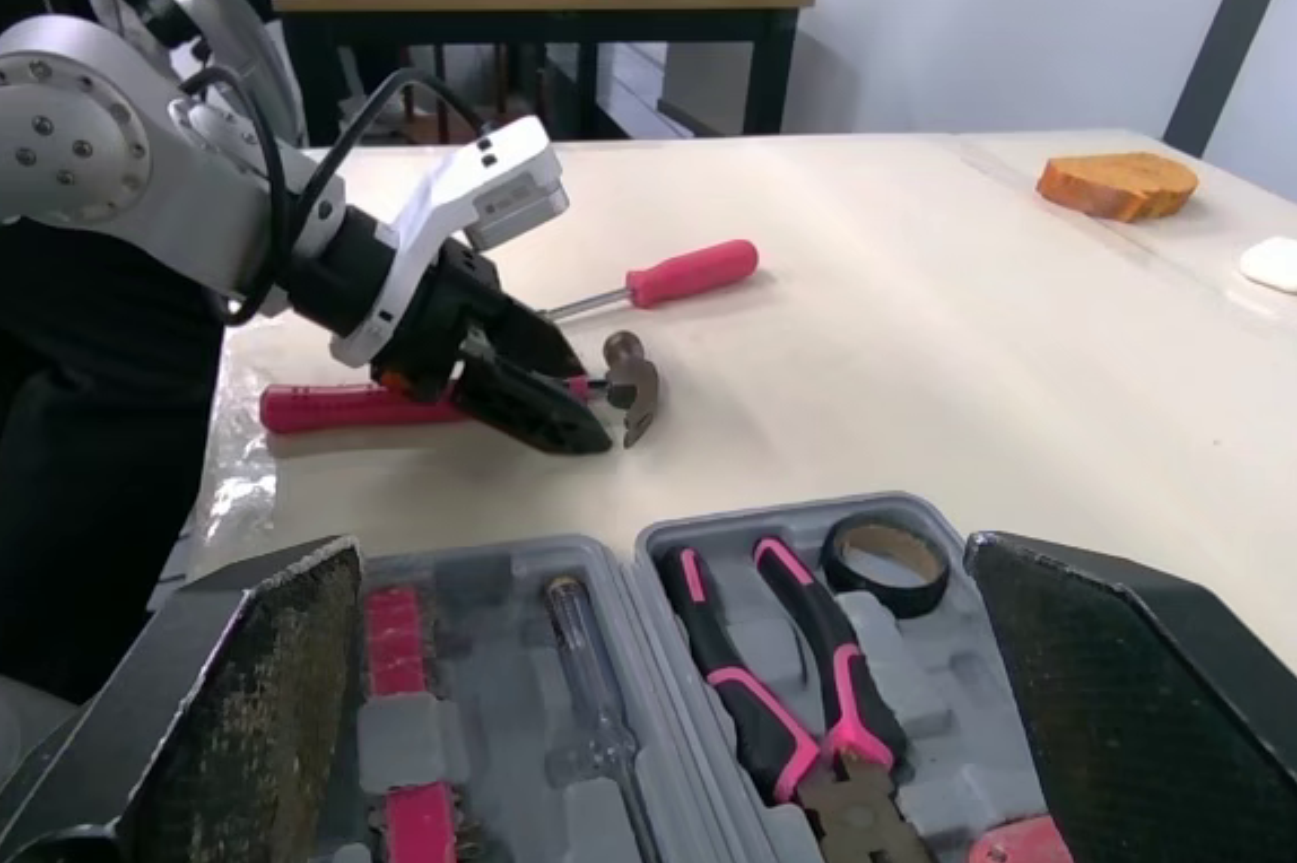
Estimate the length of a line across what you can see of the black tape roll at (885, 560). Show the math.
Real size ≈ 4.2 cm
Opposite edges: (830, 535), (945, 588)
Size in the image = √((945 - 830)² + (588 - 535)²) = 127 px
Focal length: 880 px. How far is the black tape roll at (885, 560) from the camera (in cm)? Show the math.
Distance = focal length · real size / size in the image = 880 · 4.2 / 127 = 29.1 cm
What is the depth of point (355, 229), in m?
0.335
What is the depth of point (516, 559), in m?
0.302
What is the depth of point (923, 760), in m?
0.250
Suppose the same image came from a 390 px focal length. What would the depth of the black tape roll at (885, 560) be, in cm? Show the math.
Distance = focal length · real size / size in the image = 390 · 4.2 / 127 = 12.9 cm
